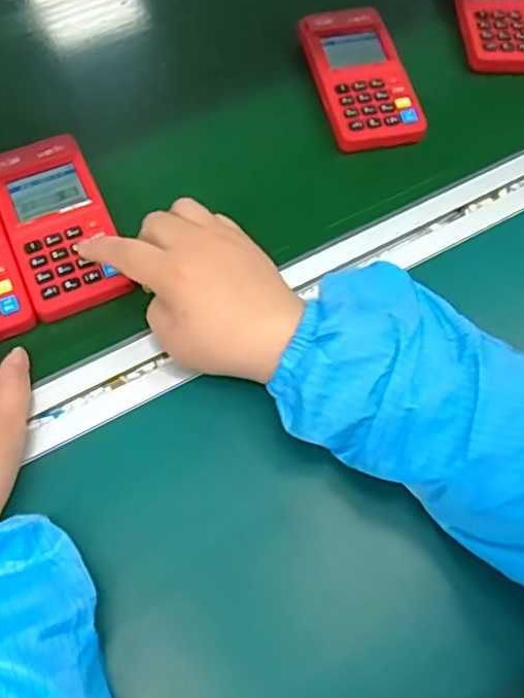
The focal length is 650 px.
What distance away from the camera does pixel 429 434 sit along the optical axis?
34.4 cm

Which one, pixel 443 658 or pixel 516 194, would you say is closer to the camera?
pixel 443 658

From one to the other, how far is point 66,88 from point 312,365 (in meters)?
1.379

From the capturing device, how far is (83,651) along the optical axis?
1.038 ft

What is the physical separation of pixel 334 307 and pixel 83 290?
16.7 cm

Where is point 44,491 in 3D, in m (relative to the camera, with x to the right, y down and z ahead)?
(-0.126, 0.082, 0.378)

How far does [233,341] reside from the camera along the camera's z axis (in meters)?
0.374

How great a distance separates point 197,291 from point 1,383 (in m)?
0.130

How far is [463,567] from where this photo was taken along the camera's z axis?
0.378 metres

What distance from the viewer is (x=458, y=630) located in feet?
1.252

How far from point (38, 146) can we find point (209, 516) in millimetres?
290

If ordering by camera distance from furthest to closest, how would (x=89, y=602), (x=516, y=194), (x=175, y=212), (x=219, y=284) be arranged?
(x=516, y=194) > (x=175, y=212) > (x=219, y=284) > (x=89, y=602)

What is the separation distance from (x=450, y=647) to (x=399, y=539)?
0.063 m

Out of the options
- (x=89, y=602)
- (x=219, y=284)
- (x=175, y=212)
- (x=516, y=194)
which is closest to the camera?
(x=89, y=602)

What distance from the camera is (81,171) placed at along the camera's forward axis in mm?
459

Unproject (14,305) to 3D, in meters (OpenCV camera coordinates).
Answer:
(-0.160, -0.028, 0.414)

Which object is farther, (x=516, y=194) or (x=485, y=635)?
(x=516, y=194)

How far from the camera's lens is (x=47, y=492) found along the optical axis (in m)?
0.379

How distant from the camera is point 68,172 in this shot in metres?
0.457

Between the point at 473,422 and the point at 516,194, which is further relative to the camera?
the point at 516,194

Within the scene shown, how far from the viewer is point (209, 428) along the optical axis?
39.9cm

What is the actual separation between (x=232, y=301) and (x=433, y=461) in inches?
5.41

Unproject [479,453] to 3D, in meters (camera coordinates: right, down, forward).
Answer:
(0.108, 0.051, 0.335)
